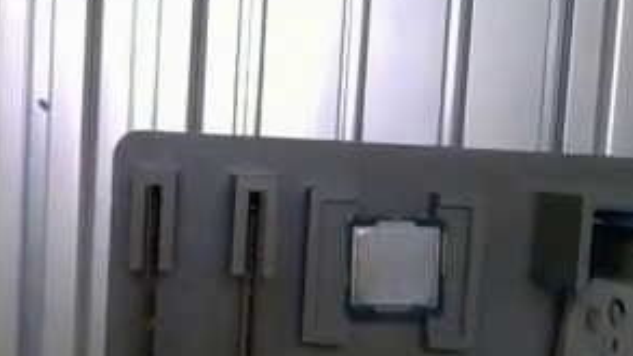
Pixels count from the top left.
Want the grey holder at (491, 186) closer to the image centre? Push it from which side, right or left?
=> right
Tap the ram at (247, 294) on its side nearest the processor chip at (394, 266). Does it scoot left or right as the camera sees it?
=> left
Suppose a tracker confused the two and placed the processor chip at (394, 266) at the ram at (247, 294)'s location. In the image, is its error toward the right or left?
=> left
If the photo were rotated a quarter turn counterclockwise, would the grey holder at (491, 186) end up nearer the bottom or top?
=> top
